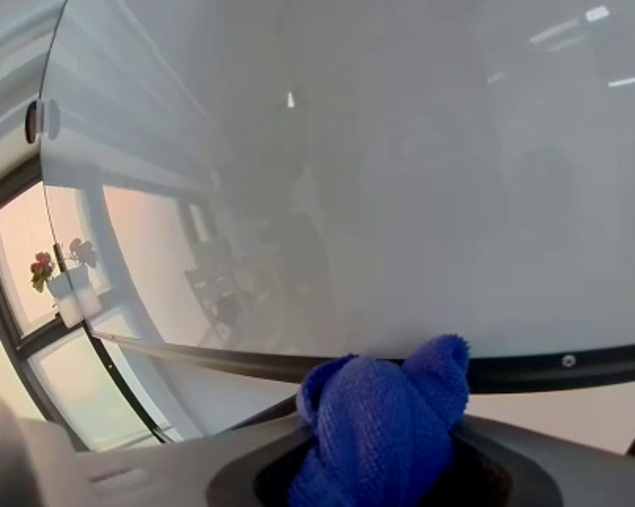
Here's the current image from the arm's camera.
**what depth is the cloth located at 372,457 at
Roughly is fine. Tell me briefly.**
Close to 5 centimeters.

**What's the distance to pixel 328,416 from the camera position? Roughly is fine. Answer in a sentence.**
It's about 7 centimeters away.

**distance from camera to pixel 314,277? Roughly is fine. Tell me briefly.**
Approximately 12 centimeters.

